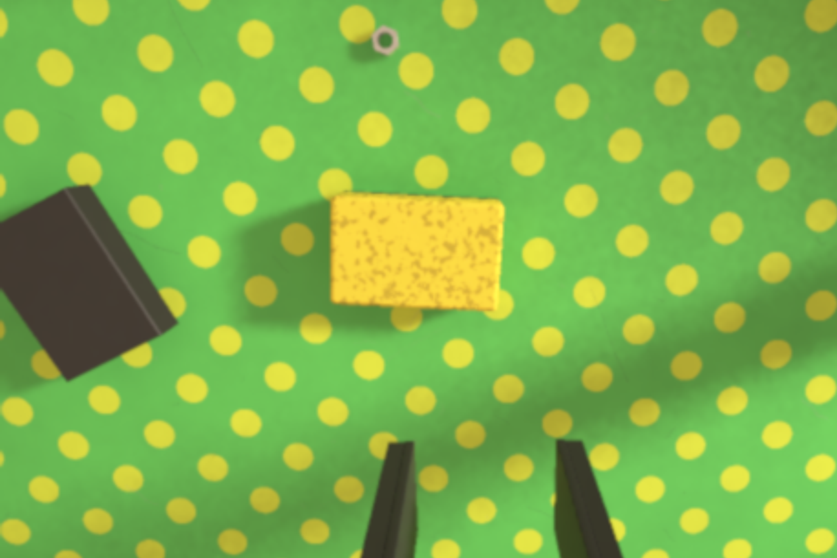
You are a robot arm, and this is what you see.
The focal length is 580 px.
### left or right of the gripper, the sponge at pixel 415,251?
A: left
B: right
A

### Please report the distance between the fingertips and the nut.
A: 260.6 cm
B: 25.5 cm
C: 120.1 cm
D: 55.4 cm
B

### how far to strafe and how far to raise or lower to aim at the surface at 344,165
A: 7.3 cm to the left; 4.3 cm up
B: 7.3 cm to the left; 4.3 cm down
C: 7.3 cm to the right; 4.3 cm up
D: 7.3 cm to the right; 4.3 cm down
A

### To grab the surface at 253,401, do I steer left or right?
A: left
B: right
A

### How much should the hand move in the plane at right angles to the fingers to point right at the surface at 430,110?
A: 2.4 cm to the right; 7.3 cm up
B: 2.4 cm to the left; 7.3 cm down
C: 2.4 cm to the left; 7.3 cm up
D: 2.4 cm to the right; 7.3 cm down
C

